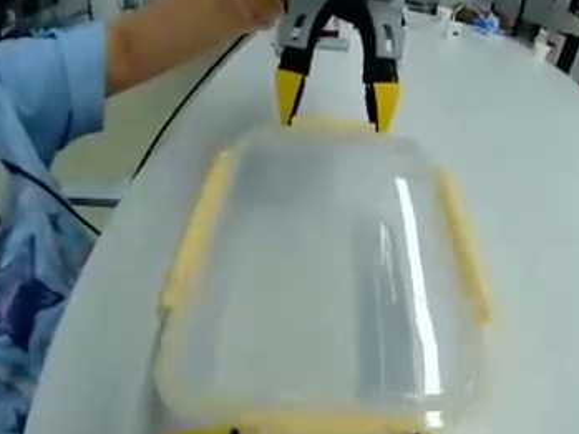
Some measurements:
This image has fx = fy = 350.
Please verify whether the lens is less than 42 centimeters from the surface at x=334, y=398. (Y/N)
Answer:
Y
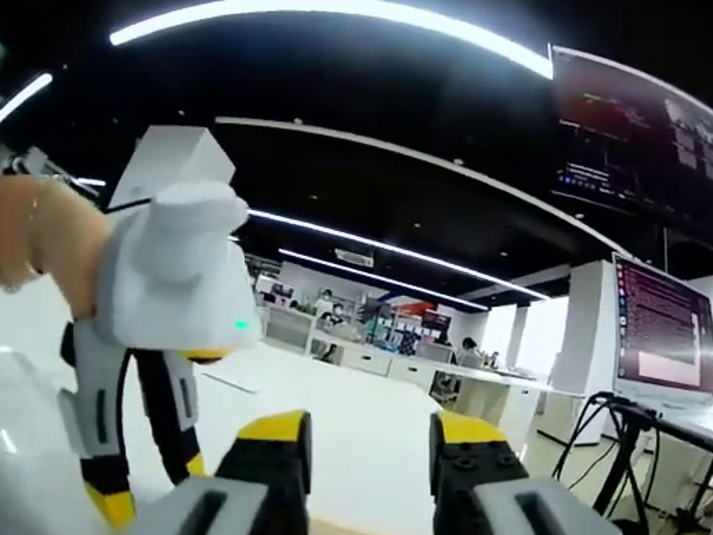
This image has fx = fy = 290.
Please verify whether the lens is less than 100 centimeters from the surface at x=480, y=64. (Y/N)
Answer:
N
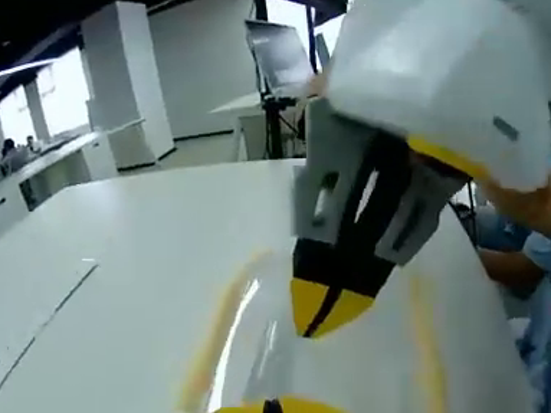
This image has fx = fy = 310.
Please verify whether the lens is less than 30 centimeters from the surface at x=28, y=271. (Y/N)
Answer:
N
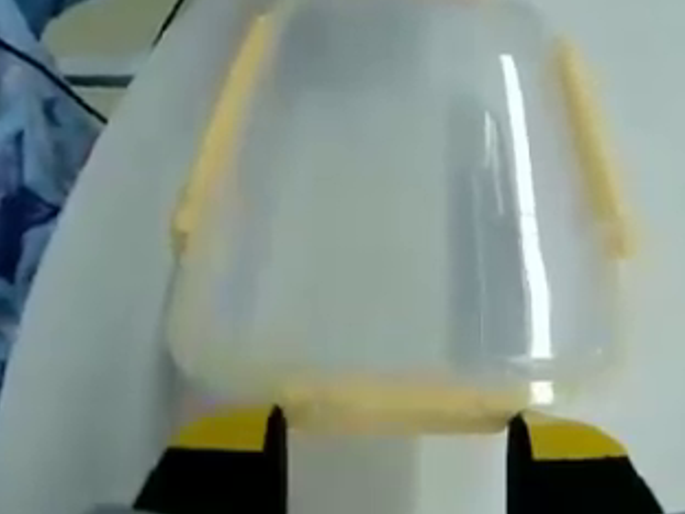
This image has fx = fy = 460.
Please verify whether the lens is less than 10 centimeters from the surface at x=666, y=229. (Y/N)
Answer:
N
